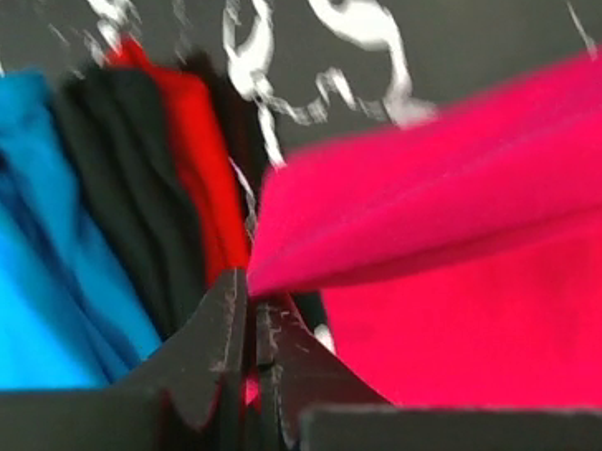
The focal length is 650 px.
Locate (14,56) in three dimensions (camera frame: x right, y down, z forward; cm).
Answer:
(-14.0, -8.3, 30.5)

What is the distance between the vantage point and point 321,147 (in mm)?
203

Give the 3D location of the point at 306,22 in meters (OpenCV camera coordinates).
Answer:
(0.002, -0.066, 0.207)

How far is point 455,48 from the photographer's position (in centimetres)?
18.0

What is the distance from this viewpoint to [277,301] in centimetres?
12.4

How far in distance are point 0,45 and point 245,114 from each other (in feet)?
0.54

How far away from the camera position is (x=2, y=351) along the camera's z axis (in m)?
0.22

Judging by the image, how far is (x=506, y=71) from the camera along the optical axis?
17.3cm

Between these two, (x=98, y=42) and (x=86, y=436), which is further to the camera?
(x=98, y=42)

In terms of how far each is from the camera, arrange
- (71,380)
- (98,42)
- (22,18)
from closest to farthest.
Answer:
1. (71,380)
2. (98,42)
3. (22,18)

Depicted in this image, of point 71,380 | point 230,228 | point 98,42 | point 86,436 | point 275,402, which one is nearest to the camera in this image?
point 86,436

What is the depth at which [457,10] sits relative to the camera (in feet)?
0.58

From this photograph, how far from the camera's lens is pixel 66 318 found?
0.627 ft

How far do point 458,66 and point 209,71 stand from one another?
0.09 m

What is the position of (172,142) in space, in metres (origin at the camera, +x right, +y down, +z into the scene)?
(-0.044, -0.028, 0.217)

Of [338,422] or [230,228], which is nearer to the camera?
[338,422]

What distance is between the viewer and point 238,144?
228mm

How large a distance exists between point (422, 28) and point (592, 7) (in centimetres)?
4.5

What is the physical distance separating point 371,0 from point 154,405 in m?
0.18

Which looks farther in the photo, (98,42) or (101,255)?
(98,42)

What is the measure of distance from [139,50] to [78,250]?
7.8 cm

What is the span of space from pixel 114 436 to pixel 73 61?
0.903 ft

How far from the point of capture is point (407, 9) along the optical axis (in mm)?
186
